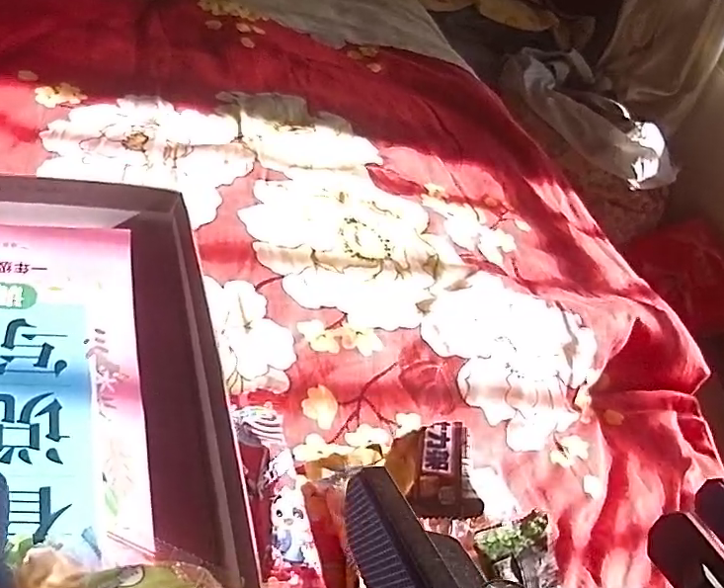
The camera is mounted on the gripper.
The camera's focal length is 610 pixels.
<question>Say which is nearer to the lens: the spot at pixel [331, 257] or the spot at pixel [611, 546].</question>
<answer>The spot at pixel [611, 546]</answer>
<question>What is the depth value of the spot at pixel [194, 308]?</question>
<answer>324mm</answer>
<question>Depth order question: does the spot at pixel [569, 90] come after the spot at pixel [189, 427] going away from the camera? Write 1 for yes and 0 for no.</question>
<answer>1</answer>
